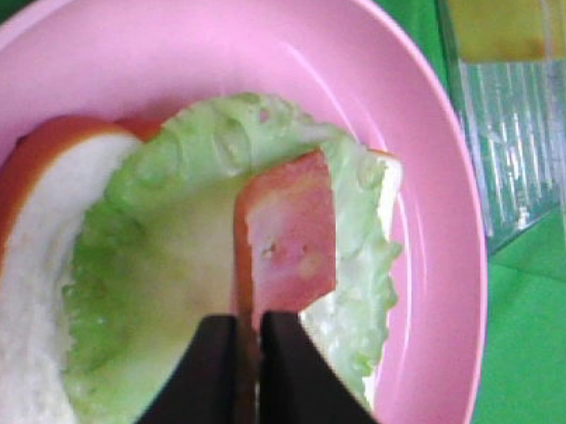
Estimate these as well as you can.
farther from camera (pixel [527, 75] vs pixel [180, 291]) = pixel [527, 75]
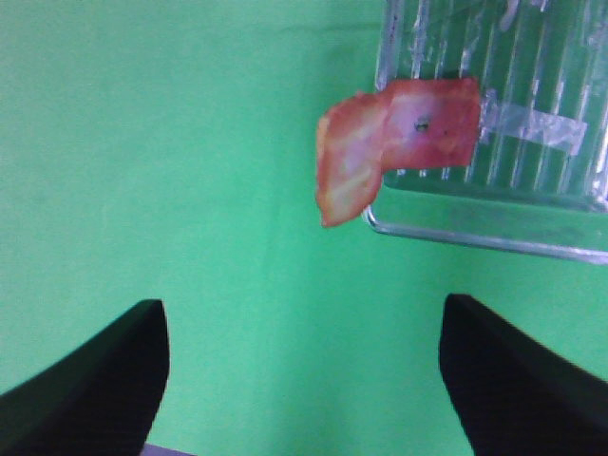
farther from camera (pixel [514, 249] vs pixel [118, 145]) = pixel [118, 145]
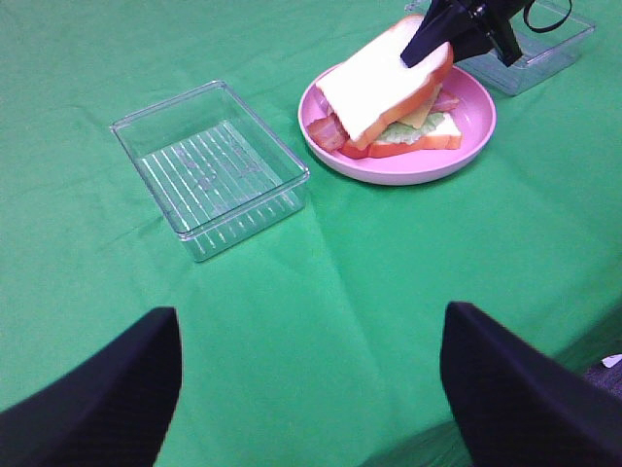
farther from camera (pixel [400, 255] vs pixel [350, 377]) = pixel [400, 255]
